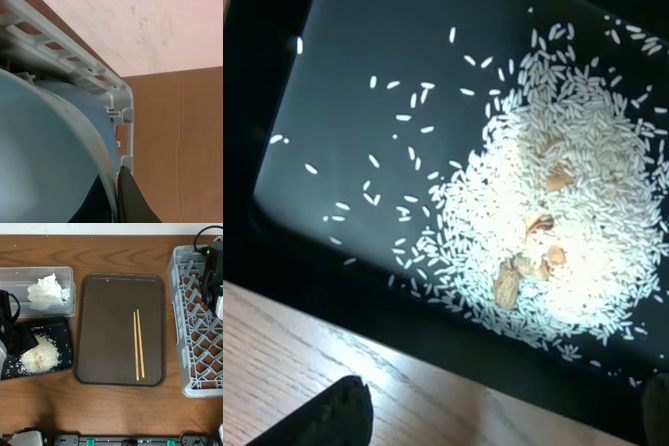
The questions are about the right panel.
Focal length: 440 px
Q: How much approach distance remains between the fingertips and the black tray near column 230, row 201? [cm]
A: 12.9 cm
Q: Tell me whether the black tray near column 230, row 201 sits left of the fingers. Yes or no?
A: yes
